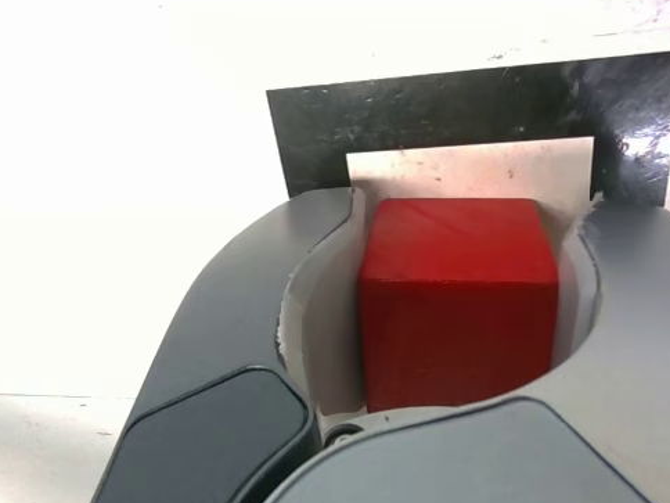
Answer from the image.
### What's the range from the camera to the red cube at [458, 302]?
111mm

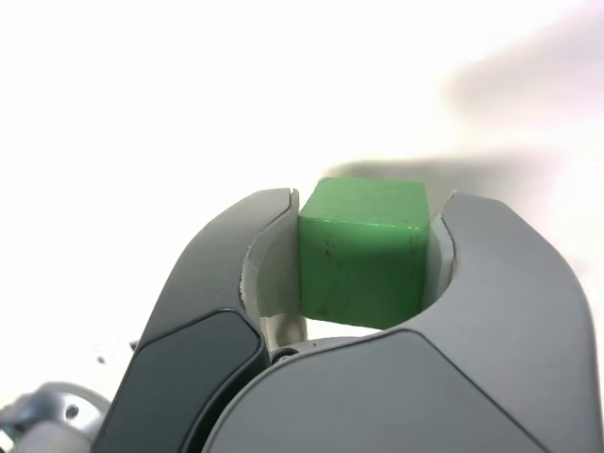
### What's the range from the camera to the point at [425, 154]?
185mm

